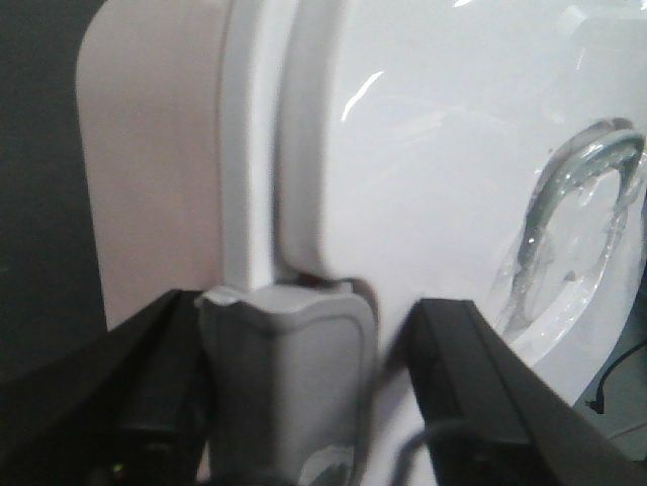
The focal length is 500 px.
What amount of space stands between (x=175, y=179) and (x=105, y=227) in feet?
0.128

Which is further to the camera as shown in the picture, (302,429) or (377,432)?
(377,432)

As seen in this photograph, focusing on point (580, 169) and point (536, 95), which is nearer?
point (536, 95)

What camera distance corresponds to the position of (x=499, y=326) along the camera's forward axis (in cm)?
16.2

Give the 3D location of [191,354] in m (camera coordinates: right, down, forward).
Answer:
(-0.021, 0.024, 0.088)

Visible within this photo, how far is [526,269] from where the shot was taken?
15.6 centimetres

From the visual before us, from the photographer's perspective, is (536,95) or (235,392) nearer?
(235,392)

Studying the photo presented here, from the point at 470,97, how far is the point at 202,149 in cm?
5.6

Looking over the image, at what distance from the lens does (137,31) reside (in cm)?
9.7

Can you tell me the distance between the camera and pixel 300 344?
0.085m

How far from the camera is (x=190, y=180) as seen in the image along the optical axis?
9.4 centimetres

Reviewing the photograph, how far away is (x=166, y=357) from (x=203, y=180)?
0.105 ft

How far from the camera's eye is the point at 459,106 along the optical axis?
0.102 meters

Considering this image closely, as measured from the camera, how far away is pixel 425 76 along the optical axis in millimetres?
92

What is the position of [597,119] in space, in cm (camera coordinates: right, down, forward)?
(8.6, -2.9, 14.9)

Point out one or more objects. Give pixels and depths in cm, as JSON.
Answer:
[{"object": "grey end latch", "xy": [284, 339], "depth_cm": 8.3}]

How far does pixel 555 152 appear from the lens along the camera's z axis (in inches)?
5.45

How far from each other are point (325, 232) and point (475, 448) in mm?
40
